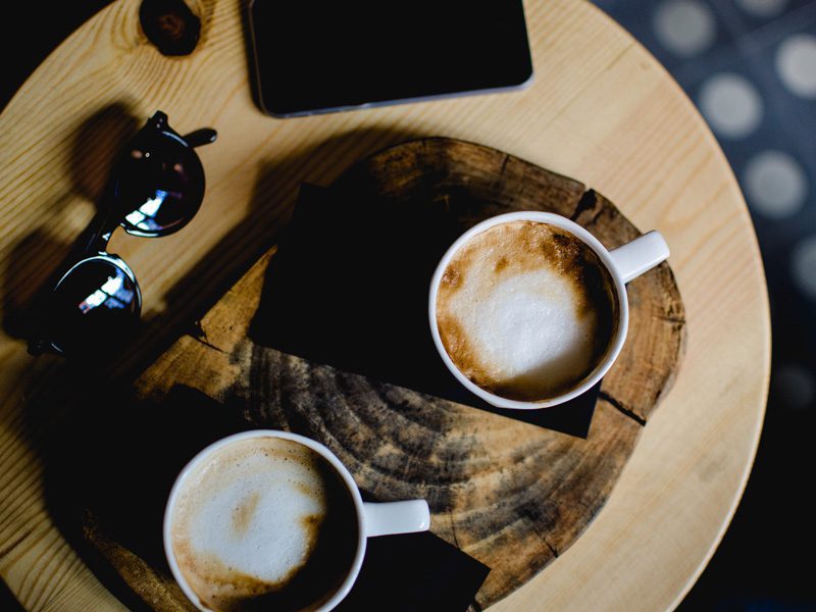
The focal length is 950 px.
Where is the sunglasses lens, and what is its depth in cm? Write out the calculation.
Position in the image: (158, 186)
Opposite edges: (145, 235), (171, 136)
Size in the image = sqrt((171 - 145)^2 + (235 - 136)^2) = 102 px
Actual size ≈ 5.0 cm
Depth = focal length * actual size / size in the image = 950 * 5.0 / 102 = 46.6 cm
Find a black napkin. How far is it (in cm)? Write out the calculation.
Position in the image: (374, 297)
Opposite edges: (286, 233), (585, 435)
Size in the image = sqrt((585 - 286)^2 + (435 - 233)^2) = 361 px
Actual size ≈ 16.7 cm
Depth = focal length * actual size / size in the image = 950 * 16.7 / 361 = 43.9 cm
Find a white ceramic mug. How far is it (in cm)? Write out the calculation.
Position in the image: (612, 262)
Opposite edges: (441, 356), (665, 244)
Size in the image = sqrt((665 - 441)^2 + (356 - 244)^2) = 250 px
Actual size ≈ 11.0 cm
Depth = focal length * actual size / size in the image = 950 * 11.0 / 250 = 41.8 cm
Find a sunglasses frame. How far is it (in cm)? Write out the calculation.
Position in the image: (116, 220)
Opposite edges: (37, 353), (202, 129)
Size in the image = sqrt((202 - 37)^2 + (353 - 129)^2) = 278 px
Actual size ≈ 13.4 cm
Depth = focal length * actual size / size in the image = 950 * 13.4 / 278 = 45.8 cm
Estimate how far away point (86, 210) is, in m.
0.466
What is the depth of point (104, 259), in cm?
45.7
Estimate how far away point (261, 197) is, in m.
0.472
